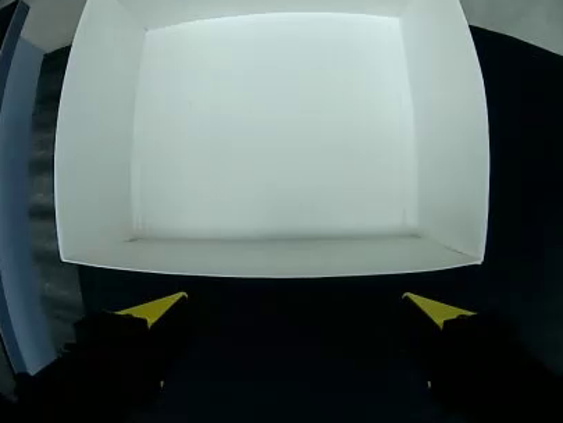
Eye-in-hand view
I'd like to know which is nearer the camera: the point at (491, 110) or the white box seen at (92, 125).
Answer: the white box seen at (92, 125)
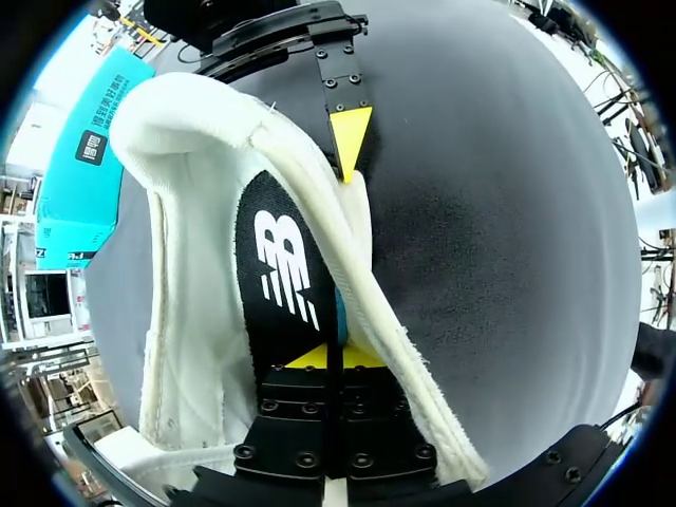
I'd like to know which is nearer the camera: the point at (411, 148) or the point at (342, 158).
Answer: the point at (342, 158)
